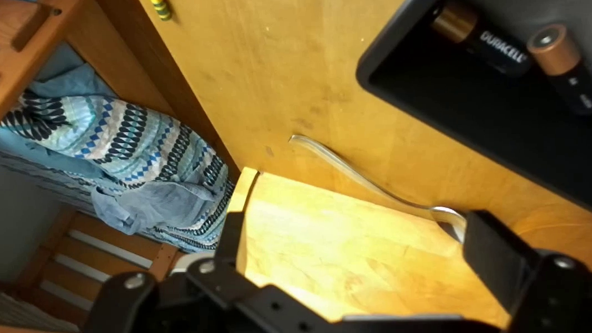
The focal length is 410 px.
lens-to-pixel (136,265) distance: 2.90m.
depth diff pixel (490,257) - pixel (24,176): -2.54m.
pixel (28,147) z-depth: 1.21m.
